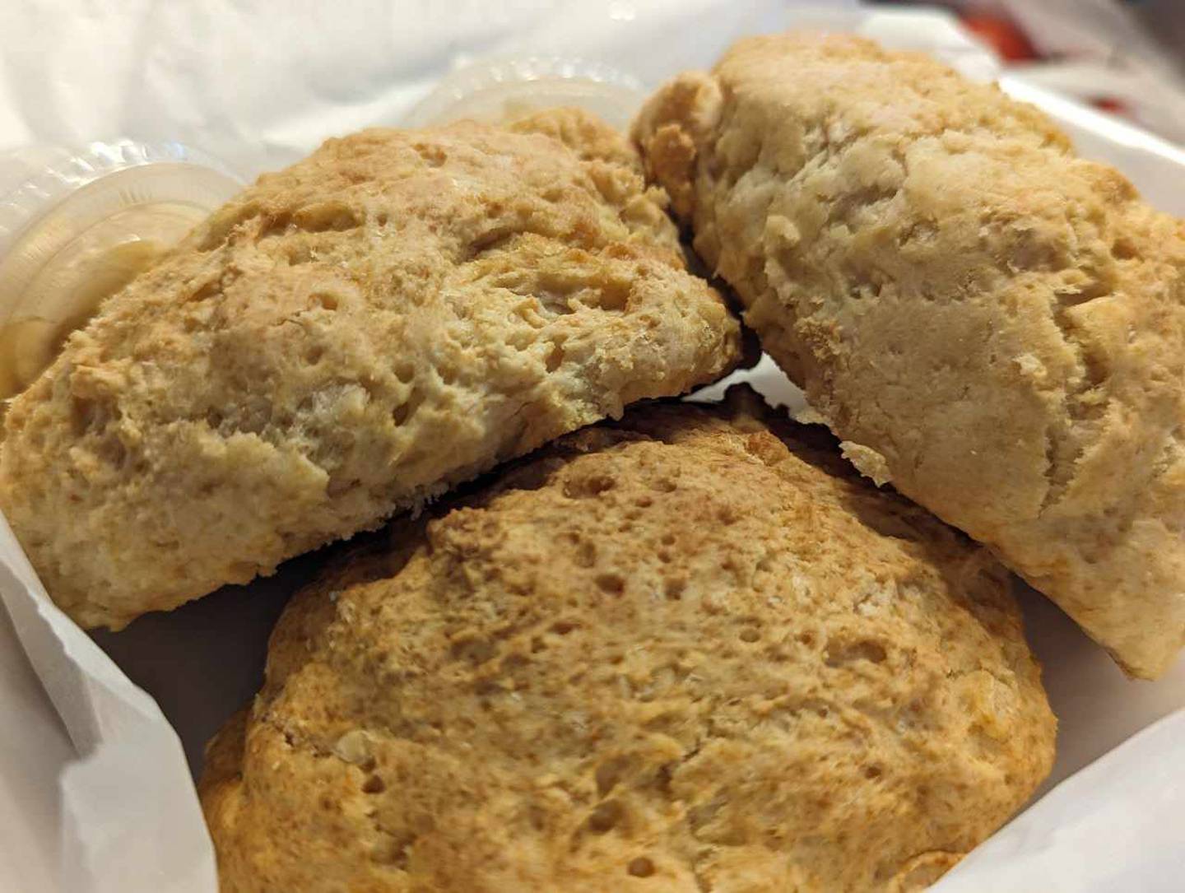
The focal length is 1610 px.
Depth comparison of the butter in plastic cup @ (528, 90) and the point at (507, 531): the farther is the butter in plastic cup @ (528, 90).
The image puts the point at (203, 92) at a depth of 40 centimetres.
The distance from the camera to the point at (1056, 516) is 30 centimetres.
In the real scene, the point at (448, 38) and the butter in plastic cup @ (528, 90) are separated by 4 centimetres, point to point.
